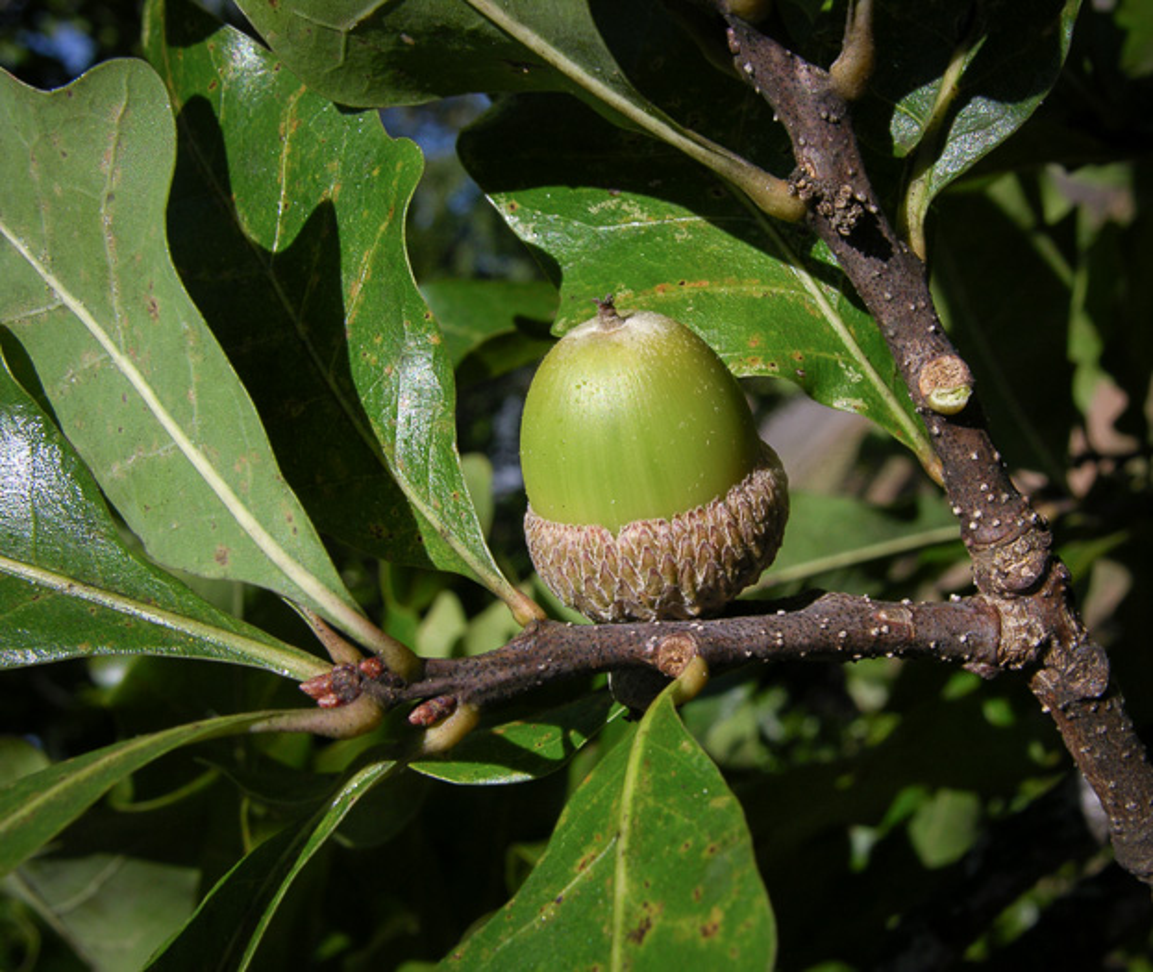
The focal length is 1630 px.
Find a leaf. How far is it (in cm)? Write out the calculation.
Location: (681, 256)
Edges: (474, 126), (929, 448)
Span in the image = sqrt((929 - 474)^2 + (448 - 126)^2) = 557 px
Actual span ≈ 4.2 cm
Distance = focal length * actual span / span in the image = 1630 * 4.2 / 557 = 12.3 cm
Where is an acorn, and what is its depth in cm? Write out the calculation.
Location: (646, 473)
Edges: (598, 302), (687, 617)
Span in the image = sqrt((687 - 598)^2 + (617 - 302)^2) = 327 px
Actual span ≈ 2.2 cm
Distance = focal length * actual span / span in the image = 1630 * 2.2 / 327 = 11.0 cm
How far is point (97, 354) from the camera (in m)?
0.111
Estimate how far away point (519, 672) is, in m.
0.105
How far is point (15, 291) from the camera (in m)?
0.112
